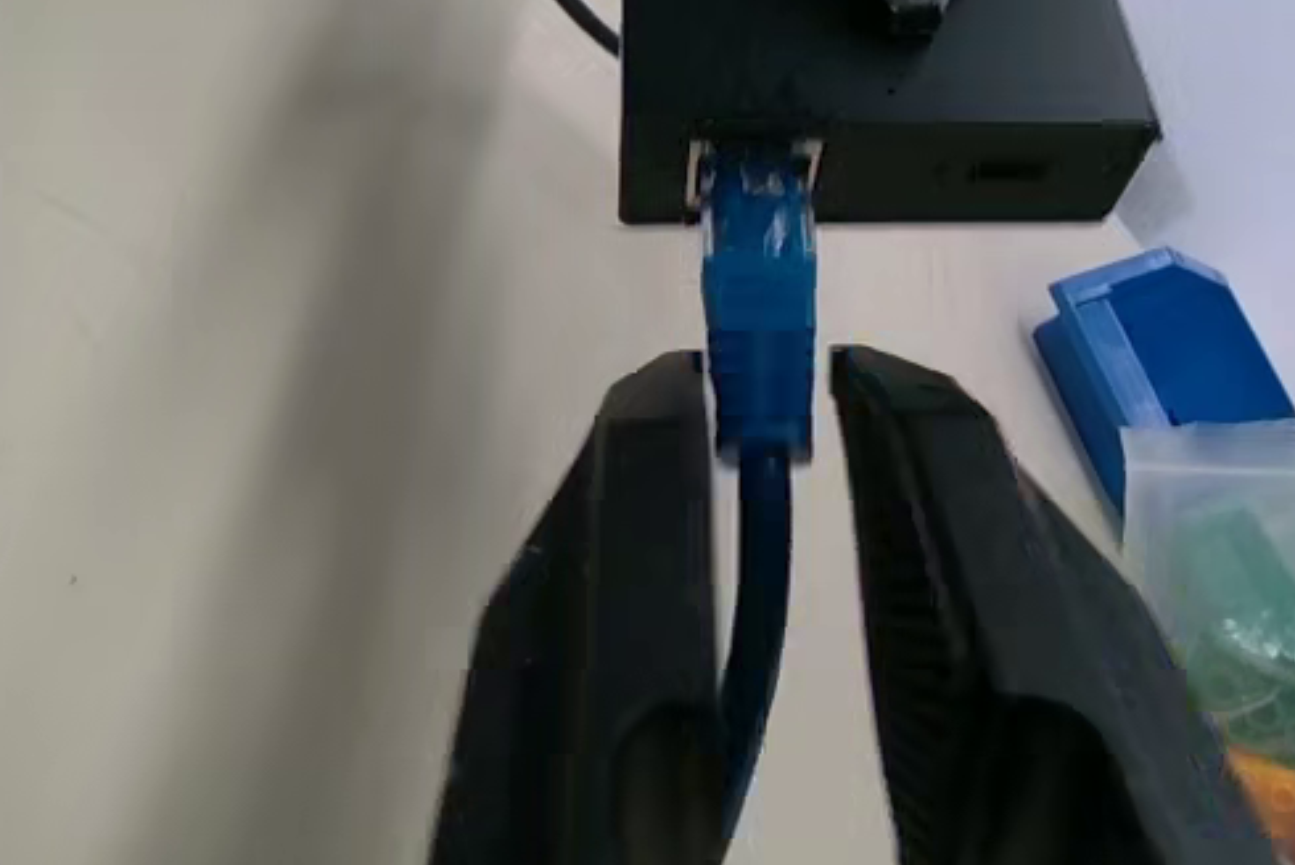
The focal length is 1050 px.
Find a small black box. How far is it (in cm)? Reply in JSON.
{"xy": [1005, 117], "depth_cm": 10.8}
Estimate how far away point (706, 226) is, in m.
0.108
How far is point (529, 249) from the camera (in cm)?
26.6
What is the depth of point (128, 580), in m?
0.151
